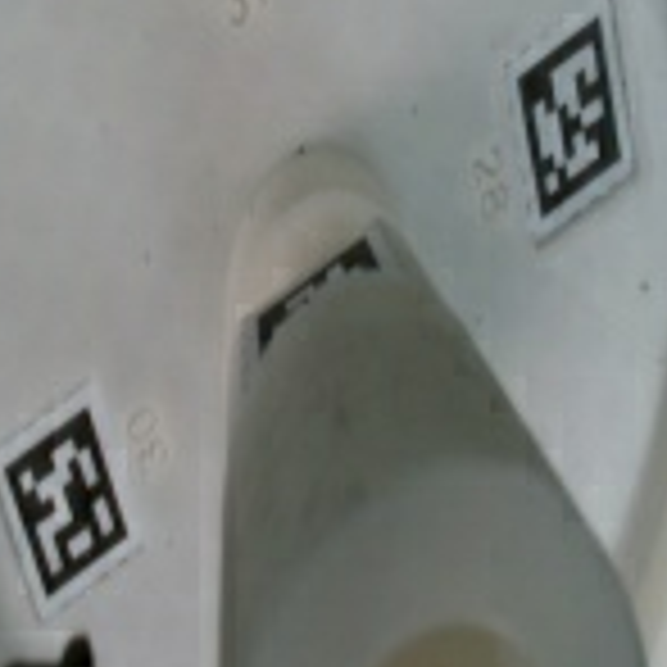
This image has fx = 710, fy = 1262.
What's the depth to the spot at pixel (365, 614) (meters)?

Roughly 0.064 meters.

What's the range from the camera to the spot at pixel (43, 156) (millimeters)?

Roughly 151 millimeters.

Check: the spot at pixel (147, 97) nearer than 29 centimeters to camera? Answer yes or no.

Yes.

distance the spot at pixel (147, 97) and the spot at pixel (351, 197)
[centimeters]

Roughly 4.5 centimeters.

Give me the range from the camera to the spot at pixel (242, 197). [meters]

Roughly 0.158 meters.

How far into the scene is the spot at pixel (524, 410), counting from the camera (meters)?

Roughly 0.176 meters.

